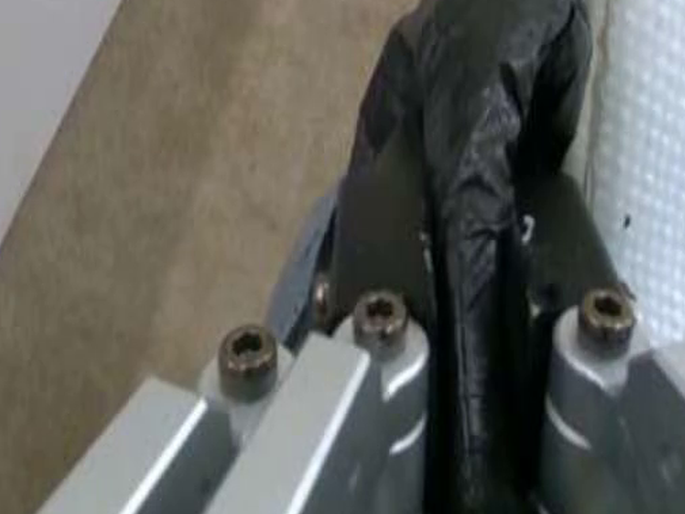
estimated depth of the surface at 536,357: 0.095 m
estimated depth of the surface at 425,132: 0.115 m
estimated depth of the surface at 240,139: 0.728 m
